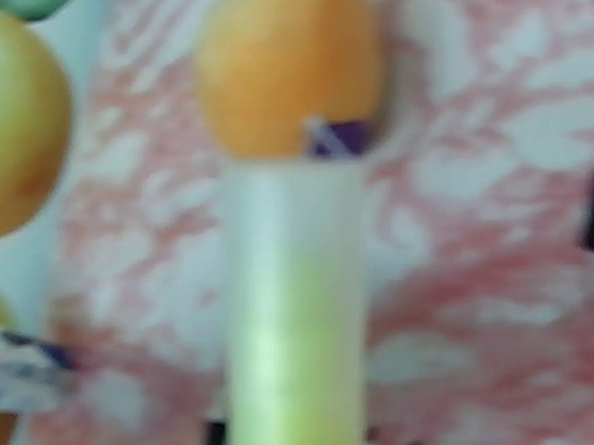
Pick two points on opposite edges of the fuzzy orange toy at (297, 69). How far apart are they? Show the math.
Physical size ≈ 9.6 cm
Edges: (206, 20), (377, 112)
Size in the image = sqrt((377 - 206)^2 + (112 - 20)^2) = 194 px
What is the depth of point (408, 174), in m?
0.35
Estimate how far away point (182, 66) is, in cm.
57.4
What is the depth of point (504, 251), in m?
0.29
